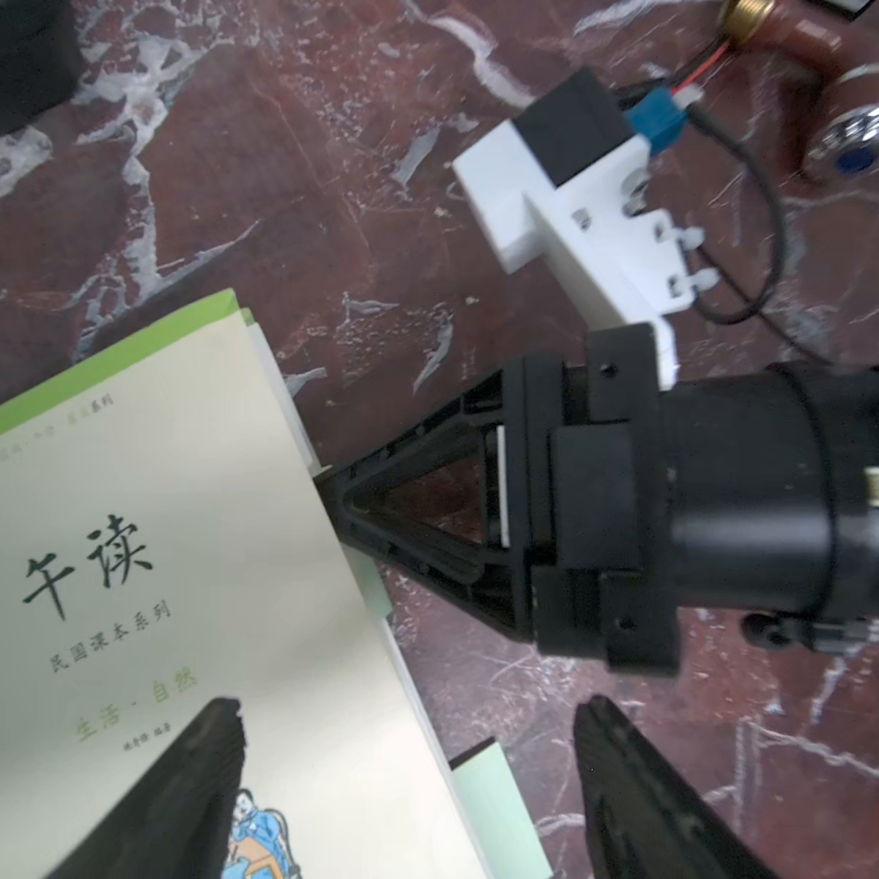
Can you tell me the distance from the gripper's fingers to the book @ (88, 569)? I need it in centimetres. Answer in a sentence.
Distance from the claw tips to the book @ (88, 569) is estimated at 12.4 centimeters.
How far must you still advance to be level with the pale green sticky note @ (484, 779)? I need it in centimetres. Answer in a sentence.
The remaining forward travel before the fingers are even with the pale green sticky note @ (484, 779) is 5.1 centimeters.
In the tool frame, what is the left/right and up/down move toward the pale green sticky note @ (484, 779)? I need it in centimetres. Answer in a sentence.
Relative to where the gripper currently aims, the pale green sticky note @ (484, 779) lies 3.0 centimeters right and 10.7 centimeters down.
